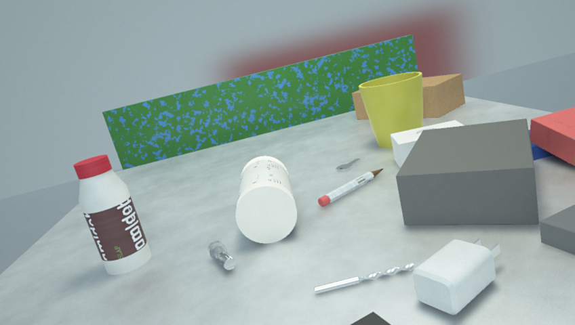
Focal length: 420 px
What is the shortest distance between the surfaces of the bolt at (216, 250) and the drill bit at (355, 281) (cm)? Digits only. 8.2
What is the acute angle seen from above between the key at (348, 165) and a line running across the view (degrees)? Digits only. 43
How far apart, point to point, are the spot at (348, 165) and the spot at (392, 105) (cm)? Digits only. 9.7
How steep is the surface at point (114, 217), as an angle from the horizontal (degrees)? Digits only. 90
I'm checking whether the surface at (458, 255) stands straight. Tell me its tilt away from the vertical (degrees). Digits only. 90
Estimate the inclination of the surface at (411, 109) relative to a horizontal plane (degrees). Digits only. 82
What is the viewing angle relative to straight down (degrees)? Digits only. 75
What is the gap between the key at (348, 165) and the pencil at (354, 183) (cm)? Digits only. 4.8
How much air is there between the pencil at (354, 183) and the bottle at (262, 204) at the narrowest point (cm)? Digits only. 2.7
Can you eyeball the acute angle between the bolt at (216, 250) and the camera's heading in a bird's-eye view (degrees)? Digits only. 23
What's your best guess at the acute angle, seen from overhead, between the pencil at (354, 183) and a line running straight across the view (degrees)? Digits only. 38
